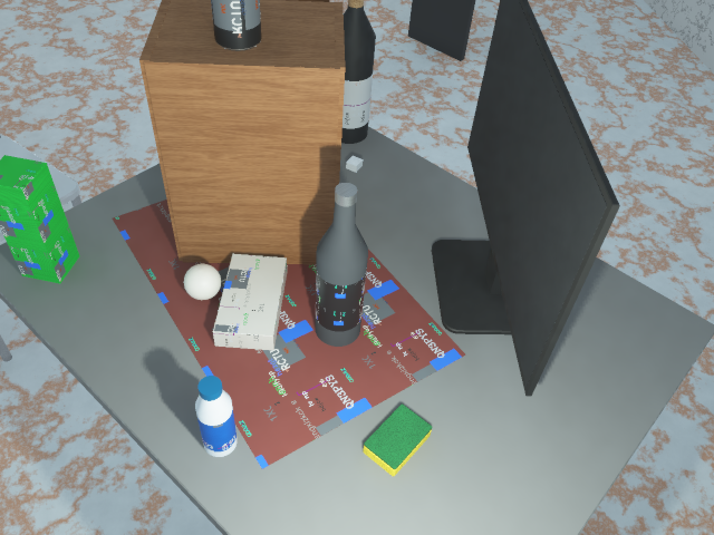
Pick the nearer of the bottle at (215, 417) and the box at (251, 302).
The bottle is in front.

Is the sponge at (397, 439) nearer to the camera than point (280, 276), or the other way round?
The sponge at (397, 439) is closer.

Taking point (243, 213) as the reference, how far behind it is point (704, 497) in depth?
80.7 centimetres behind.

